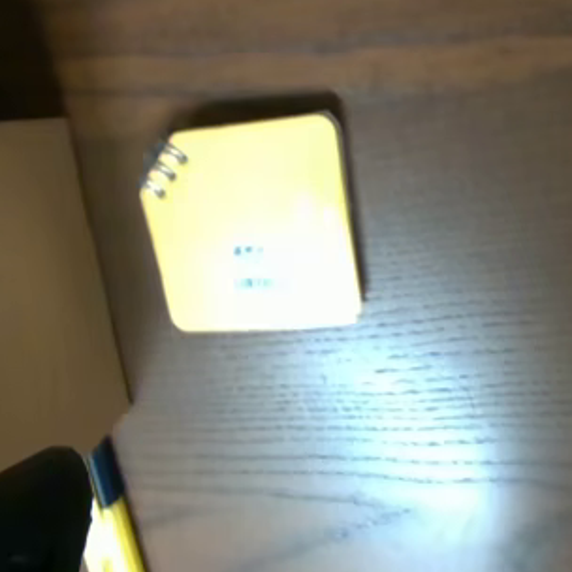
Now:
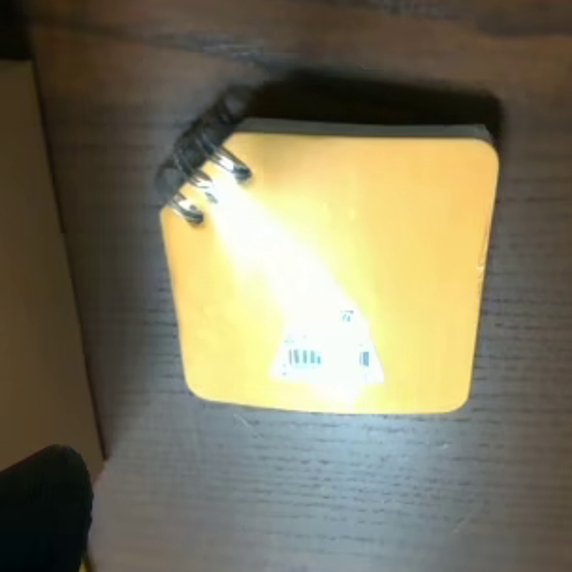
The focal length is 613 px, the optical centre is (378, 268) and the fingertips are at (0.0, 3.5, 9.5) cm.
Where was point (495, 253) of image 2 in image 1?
[361, 199]
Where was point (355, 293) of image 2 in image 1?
[267, 230]
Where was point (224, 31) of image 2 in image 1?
[172, 81]
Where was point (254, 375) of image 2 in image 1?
[216, 304]
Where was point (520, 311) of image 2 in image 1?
[389, 241]
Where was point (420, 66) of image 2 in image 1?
[286, 83]
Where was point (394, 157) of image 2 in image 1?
[270, 134]
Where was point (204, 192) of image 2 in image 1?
[163, 174]
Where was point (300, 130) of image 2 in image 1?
[214, 126]
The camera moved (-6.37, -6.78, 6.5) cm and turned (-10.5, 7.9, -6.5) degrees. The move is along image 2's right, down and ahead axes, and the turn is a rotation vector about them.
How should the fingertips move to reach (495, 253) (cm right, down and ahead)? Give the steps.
Match in image 1: (361, 199)
Lens distortion: small
With the camera's turn undone = (361, 199) rotated by (10.5, -7.9, 6.5) degrees = (288, 73)
Shift in x = 288 - 495 = -207 px
Pixels from centre = 288 - 378 = -90 px
Depth = (focal length · move right - pixels from centre · move ahead) / shift = (613 · (-6.37) - (-90) · 6.5) / (-207) = (-3904.81 - (-585)) / (-207) = -3319.81 / (-207) = 16.0 cm
Right of the camera = (x - centre x) · depth / focal length = (495 - 378) · 16.0 / 613 = 3.1 cm
Down from the camera = (y - centre y) · depth / focal length = (253 - 268) · 16.0 / 613 = -0.4 cm
Offset = (right, down, depth) - fingertips = (3.1, -0.4, 16.0) - (0.0, 3.5, 9.5) = (3.1, -3.9, 6.5) cm
Between the fingers? no
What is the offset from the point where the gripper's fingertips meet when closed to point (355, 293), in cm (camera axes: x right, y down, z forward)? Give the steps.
Match in image 1: (267, 230)
Lens distortion: small
With the camera's turn undone = (267, 230) rotated by (10.5, -7.9, 6.5) degrees = (184, 93)
Shift in y = 93 - 293 = -200 px
Pixels from centre = 93 - 268 = -175 px
Depth = (focal length · move down - pixels from centre · move ahead) / shift = (613 · (-6.78) - (-175) · 6.5) / (-200) = (-4156.14 - (-1137.5)) / (-200) = -3018.64 / (-200) = 15.1 cm
Right of the camera = (x - centre x) · depth / focal length = (355 - 378) · 15.1 / 613 = -0.6 cm
Down from the camera = (y - centre y) · depth / focal length = (293 - 268) · 15.1 / 613 = 0.6 cm
Offset = (right, down, depth) - fingertips = (-0.6, 0.6, 15.1) - (0.0, 3.5, 9.5) = (-0.6, -2.9, 5.6) cm
Between the fingers? no
